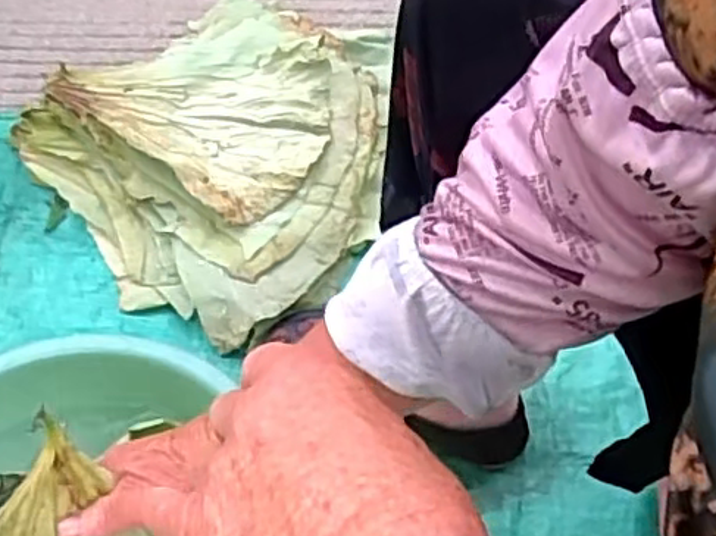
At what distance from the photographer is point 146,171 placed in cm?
83.9

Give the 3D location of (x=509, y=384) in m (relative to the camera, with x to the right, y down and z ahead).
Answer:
(0.072, 0.056, 0.434)

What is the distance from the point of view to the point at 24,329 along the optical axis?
2.647 feet

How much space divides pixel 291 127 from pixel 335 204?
10.6 centimetres

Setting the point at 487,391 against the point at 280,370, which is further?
the point at 487,391

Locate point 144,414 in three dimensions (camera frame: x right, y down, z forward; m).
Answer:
(-0.174, 0.120, 0.704)

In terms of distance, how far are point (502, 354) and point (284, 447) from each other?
0.640 feet

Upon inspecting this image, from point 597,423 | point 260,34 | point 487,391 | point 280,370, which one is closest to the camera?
point 280,370

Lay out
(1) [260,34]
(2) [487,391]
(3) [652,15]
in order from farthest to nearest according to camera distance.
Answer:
1. (1) [260,34]
2. (2) [487,391]
3. (3) [652,15]

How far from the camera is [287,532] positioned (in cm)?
23.2

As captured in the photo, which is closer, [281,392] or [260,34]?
[281,392]

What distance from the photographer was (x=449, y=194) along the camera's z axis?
0.408m

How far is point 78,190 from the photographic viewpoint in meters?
0.886

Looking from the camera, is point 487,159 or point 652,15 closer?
point 652,15

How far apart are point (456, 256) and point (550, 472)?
1.251 feet

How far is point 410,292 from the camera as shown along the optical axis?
40.9cm

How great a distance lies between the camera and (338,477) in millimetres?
234

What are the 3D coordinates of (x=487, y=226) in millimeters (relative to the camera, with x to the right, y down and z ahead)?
(56, -18, 393)

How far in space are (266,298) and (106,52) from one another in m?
0.457

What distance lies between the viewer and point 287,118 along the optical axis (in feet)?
2.963

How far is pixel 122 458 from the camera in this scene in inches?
19.31

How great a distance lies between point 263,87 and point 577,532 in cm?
53.1

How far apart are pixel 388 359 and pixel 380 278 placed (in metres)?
0.039
